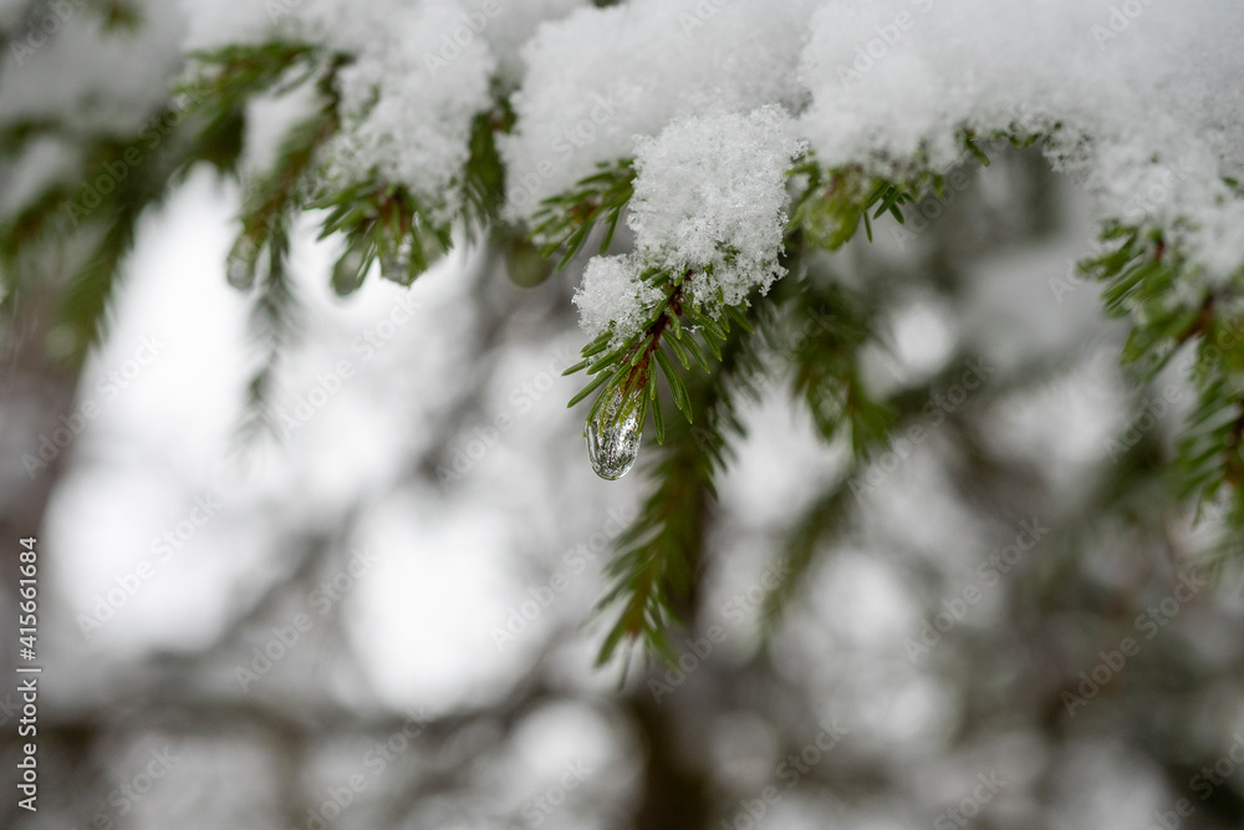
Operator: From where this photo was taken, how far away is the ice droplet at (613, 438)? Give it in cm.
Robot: 13.1 centimetres.
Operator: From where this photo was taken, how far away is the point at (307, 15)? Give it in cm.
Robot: 18.9 centimetres.
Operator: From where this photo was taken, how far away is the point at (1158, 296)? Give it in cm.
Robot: 11.9 centimetres.
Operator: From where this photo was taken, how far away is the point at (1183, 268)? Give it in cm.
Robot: 11.8 centimetres.
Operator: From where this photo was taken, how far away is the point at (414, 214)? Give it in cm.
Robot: 16.3 centimetres.
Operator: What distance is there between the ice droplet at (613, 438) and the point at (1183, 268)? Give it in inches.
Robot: 3.6 inches.
